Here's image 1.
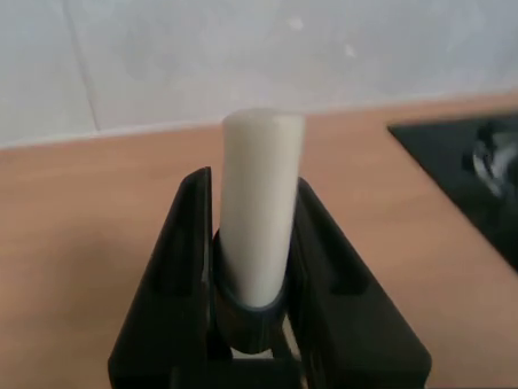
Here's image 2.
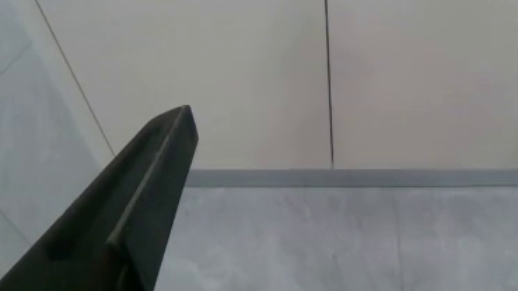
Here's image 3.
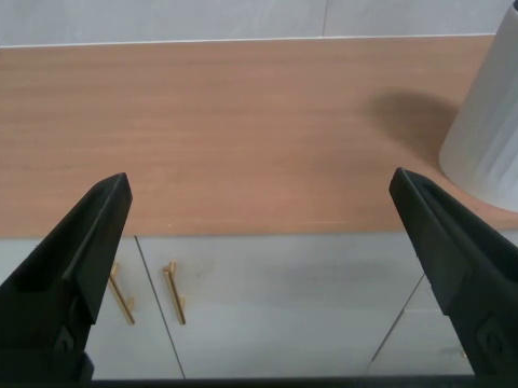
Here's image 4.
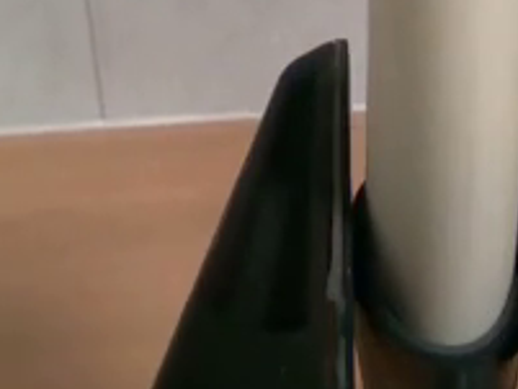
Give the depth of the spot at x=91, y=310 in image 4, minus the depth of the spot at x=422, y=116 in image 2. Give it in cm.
-18.0
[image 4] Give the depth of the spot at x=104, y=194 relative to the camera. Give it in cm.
65.0
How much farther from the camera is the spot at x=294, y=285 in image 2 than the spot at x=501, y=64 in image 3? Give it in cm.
46.2
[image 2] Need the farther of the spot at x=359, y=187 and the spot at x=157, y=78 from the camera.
spot at x=359, y=187
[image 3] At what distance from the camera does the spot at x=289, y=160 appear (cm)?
49.9
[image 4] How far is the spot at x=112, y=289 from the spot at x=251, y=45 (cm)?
22.4
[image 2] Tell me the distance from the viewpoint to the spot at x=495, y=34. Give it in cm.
61.5
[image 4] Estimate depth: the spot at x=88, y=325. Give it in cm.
56.0
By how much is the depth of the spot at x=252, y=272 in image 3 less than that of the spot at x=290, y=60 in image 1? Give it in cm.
20.5
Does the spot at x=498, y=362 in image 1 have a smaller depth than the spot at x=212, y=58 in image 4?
yes
